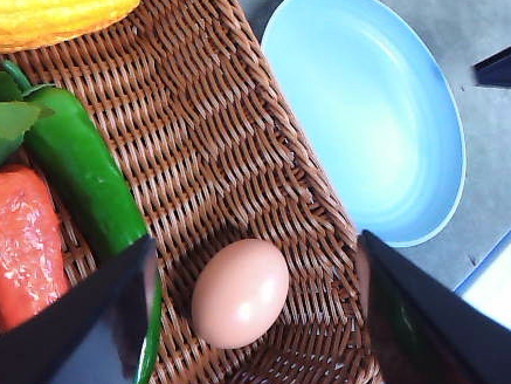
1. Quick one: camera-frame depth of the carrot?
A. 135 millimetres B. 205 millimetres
B
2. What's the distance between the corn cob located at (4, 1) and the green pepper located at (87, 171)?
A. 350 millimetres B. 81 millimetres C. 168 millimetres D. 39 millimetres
B
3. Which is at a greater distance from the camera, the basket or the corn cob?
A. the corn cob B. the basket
B
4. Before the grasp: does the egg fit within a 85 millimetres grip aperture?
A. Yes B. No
A
